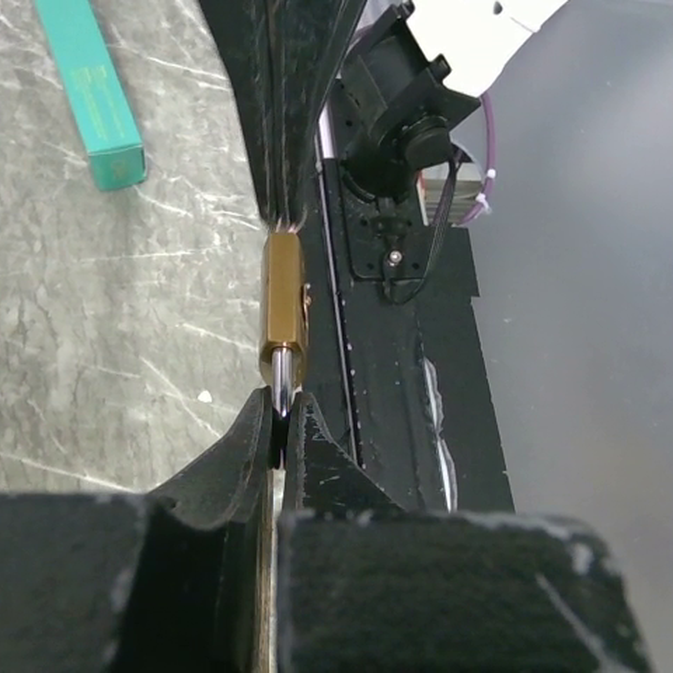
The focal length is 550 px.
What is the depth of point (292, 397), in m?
0.132
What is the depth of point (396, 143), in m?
0.376
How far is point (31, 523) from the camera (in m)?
0.034
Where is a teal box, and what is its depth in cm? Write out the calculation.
Position in the image: (108, 129)
Edges: (68, 98), (118, 81)
Size in pixels = √((118 - 68)² + (98 - 81)²) = 53 px
Actual size ≈ 3.9 cm
Depth = focal length × actual size / size in pixels = 550 × 3.9 / 53 = 40.5 cm
